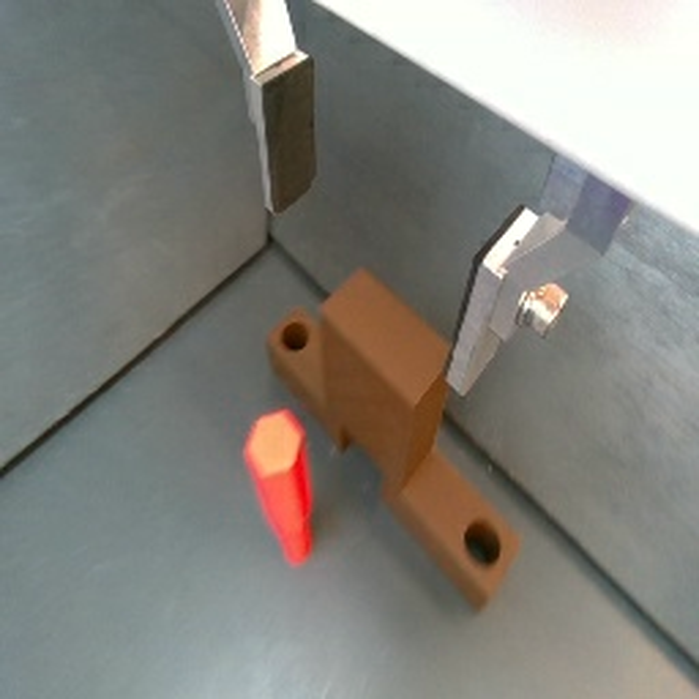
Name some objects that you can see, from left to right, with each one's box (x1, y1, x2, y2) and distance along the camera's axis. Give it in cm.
- red hexagonal bolt: [243, 410, 311, 565], 17.1 cm
- brown bracket block: [268, 270, 519, 606], 19.7 cm

